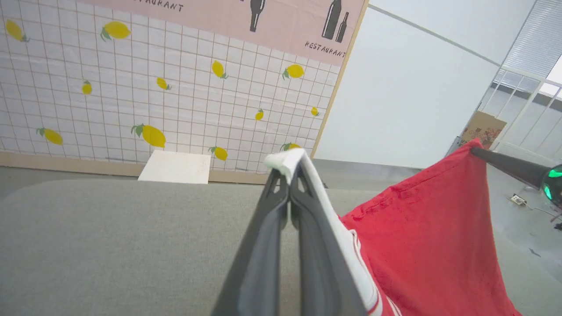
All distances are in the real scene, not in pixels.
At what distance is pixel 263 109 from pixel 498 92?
11.316 ft

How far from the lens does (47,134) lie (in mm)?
706

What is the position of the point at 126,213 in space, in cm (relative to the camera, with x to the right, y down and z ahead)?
(-23.3, 9.5, 31.3)

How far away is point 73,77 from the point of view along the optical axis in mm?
644

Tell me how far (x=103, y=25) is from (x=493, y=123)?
10.545 ft

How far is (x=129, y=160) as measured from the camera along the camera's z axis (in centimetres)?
83.0

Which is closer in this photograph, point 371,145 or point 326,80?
point 326,80

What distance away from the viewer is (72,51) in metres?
0.609

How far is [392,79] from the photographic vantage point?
113.5 centimetres

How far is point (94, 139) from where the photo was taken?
756mm

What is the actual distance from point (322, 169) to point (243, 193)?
0.941 metres

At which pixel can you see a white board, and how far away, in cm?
(175,167), 78.6 cm

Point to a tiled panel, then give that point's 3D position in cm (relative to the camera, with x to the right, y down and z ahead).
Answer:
(153, 101), at (-44.9, -17.2, 74.2)

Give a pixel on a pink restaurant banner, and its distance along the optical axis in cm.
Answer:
(228,18), 67.3 cm

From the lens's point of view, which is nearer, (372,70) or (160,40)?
(160,40)

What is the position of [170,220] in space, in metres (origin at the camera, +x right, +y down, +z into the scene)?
(-0.168, 0.106, 0.322)

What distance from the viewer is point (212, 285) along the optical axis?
25.2 cm

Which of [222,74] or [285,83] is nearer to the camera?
[222,74]

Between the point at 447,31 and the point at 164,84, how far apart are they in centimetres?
137.5

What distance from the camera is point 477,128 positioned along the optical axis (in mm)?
2296
